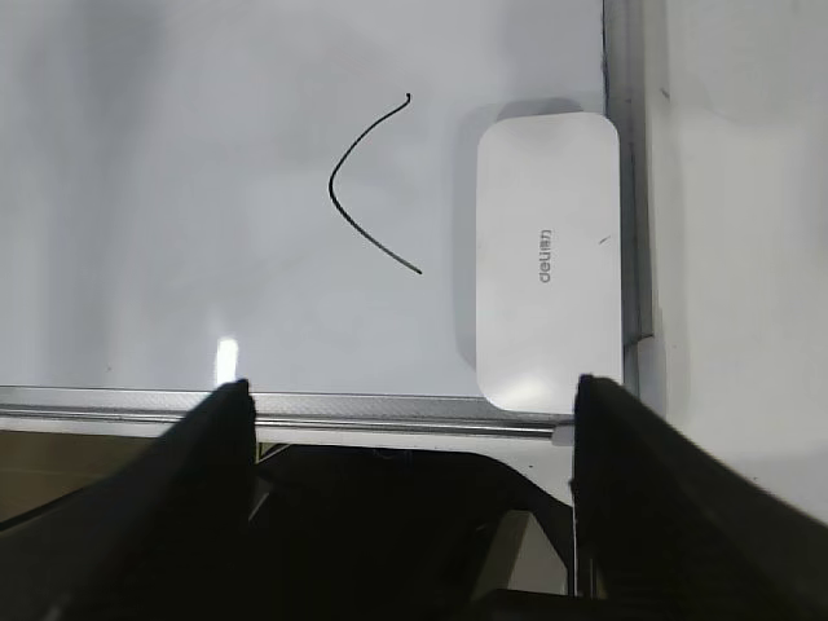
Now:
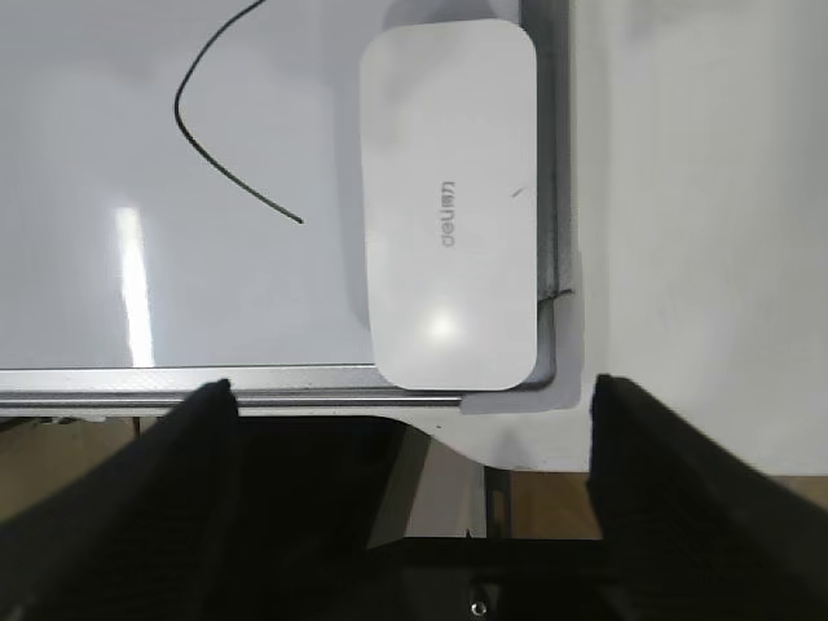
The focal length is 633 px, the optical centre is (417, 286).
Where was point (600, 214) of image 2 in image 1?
[678, 274]
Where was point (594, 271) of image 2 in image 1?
[674, 324]
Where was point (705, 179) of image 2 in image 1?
[772, 246]
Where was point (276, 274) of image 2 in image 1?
[395, 317]
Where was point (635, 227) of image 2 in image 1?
[710, 286]
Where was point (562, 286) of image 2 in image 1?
[644, 331]
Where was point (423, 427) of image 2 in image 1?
[517, 467]
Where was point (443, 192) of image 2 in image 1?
[541, 238]
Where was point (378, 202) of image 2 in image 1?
[488, 248]
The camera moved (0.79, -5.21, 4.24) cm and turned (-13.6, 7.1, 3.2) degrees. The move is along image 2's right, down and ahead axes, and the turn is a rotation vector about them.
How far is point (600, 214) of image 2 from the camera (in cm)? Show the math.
Match in image 1: (678, 274)
Lens distortion: small
Corrected for the turn = (678, 274) rotated by (13.6, -7.1, -3.2) degrees = (592, 111)
Disparity in y = 111 - 214 = -103 px
Pixels from centre = 111 - 286 = -175 px
Depth = (focal length * move down - pixels from centre * move ahead) / disparity = (633 * (-5.21) - (-175) * 4.24) / (-103) = (-3297.93 - (-742)) / (-103) = -2555.93 / (-103) = 24.8 cm
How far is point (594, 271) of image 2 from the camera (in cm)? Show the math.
Match in image 1: (674, 324)
Lens distortion: small
Corrected for the turn = (674, 324) rotated by (13.6, -7.1, -3.2) degrees = (587, 162)
Disparity in y = 162 - 271 = -109 px
Pixels from centre = 162 - 286 = -124 px
Depth = (focal length * move down - pixels from centre * move ahead) / disparity = (633 * (-5.21) - (-124) * 4.24) / (-109) = (-3297.93 - (-525.76)) / (-109) = -2772.17 / (-109) = 25.4 cm
